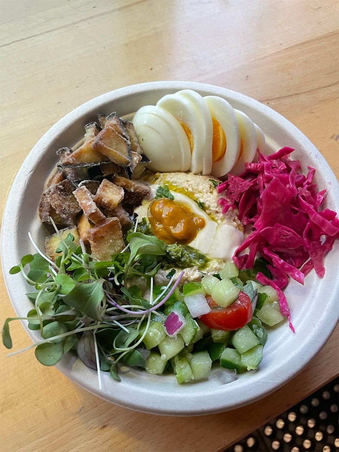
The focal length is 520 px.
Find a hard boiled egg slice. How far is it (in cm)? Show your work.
Pixel: (192, 125)
Edge pixels: (180, 91), (210, 173)
Size in pixels = sqrt((210 - 180)^2 + (173 - 91)^2) = 87 px
Physical size: about 5.2 cm
Distance = focal length * physical size / size in pixels = 520 * 5.2 / 87 = 31.1 cm
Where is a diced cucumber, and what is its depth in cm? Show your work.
Pixel: (224, 293)
Edge pixels: (219, 305), (229, 279)
Size in pixels = sqrt((229 - 219)^2 + (305 - 279)^2) = 28 px
Physical size: about 1.5 cm
Distance = focal length * physical size / size in pixels = 520 * 1.5 / 28 = 27.9 cm
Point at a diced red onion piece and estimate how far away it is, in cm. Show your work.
Pixel: (174, 323)
Edge pixels: (169, 336), (179, 311)
Size in pixels = sqrt((179 - 169)^2 + (336 - 311)^2) = 27 px
Physical size: about 1.4 cm
Distance = focal length * physical size / size in pixels = 520 * 1.4 / 27 = 27.0 cm
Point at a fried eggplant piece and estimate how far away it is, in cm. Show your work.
Pixel: (114, 141)
Edge pixels: (106, 116), (121, 166)
Size in pixels = sqrt((121 - 106)^2 + (166 - 116)^2) = 52 px
Physical size: about 2.9 cm
Distance = focal length * physical size / size in pixels = 520 * 2.9 / 52 = 29.0 cm
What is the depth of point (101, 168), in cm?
30.5
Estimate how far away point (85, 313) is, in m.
0.252
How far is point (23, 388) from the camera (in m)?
0.286
